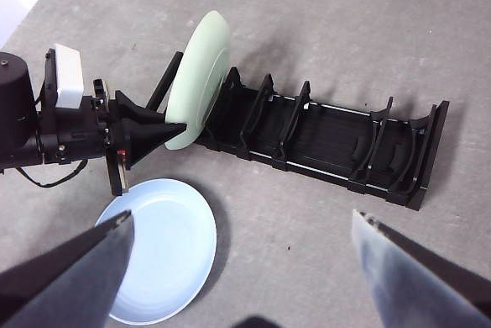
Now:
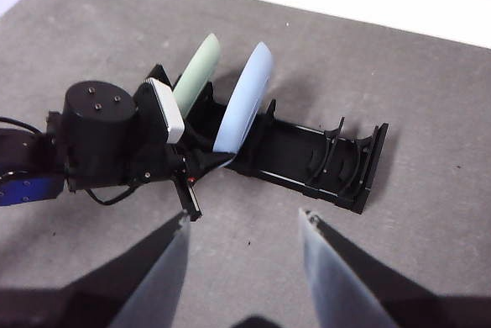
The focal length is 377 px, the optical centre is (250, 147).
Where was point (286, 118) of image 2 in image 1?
[326, 98]
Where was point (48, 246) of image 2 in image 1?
hidden
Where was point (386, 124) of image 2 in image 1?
[446, 102]
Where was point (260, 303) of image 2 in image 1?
[303, 315]
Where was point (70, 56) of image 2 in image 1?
[96, 48]
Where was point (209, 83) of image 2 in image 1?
[233, 67]
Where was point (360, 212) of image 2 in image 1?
[417, 208]
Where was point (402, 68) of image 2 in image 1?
[469, 20]
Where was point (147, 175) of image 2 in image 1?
moved
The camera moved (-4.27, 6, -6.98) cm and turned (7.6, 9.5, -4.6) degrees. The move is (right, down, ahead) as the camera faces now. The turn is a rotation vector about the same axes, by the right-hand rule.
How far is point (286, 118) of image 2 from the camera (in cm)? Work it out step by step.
Match in image 1: (326, 98)
Lens distortion: small
Without the rotation = (326, 98) rotated by (-7.6, -9.5, 4.6) degrees = (264, 152)
Disparity in y = 152 - 118 = 34 px
Pixels from centre = 152 - 147 = 5 px
Depth = (focal length * move down - pixels from centre * move ahead) / disparity = (377 * 6 - 5 * (-6.98)) / 34 = (2262 - (-34.9)) / 34 = 2296.9 / 34 = 67.6 cm
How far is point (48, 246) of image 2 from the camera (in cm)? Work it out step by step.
Match in image 1: hidden, so can't triangulate
Estimated depth: about 57.1 cm
